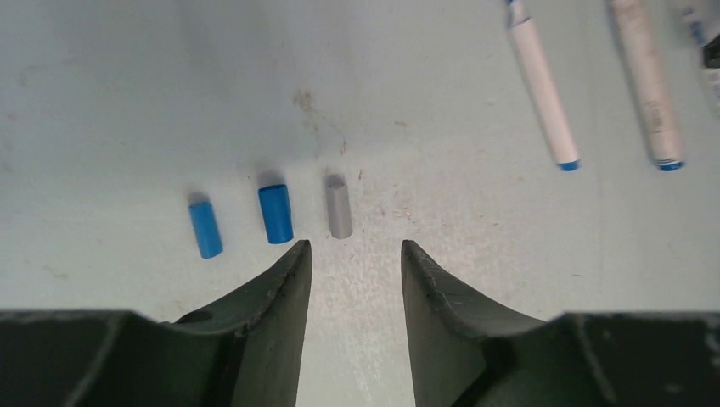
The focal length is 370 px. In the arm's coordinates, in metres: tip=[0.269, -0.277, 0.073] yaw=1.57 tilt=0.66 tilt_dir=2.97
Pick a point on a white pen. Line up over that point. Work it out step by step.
White pen: pixel (660, 114)
Going straight down, the gripper lands at: (342, 207)
Error right in the image ~ 0.191 m
Error up in the image ~ 0.054 m
Image right, in the arm's axes = (cos(yaw), sin(yaw)) = (cos(1.57), sin(1.57)) = (0.001, 1.000)
Image up, in the arm's axes = (-sin(yaw), cos(yaw)) = (-1.000, 0.001)
Move = error right * image right + error up * image up = 0.191 * (0.001, 1.000) + 0.054 * (-1.000, 0.001) = (-0.054, 0.191) m
Target = tip + move = (0.269, -0.277) + (-0.054, 0.191) = (0.215, -0.086) m
Length of the move = sqrt((-0.054)**2 + 0.191**2) = 0.198 m
Lined up already (within 0.02 m)? 0.198 >= 0.02, so no
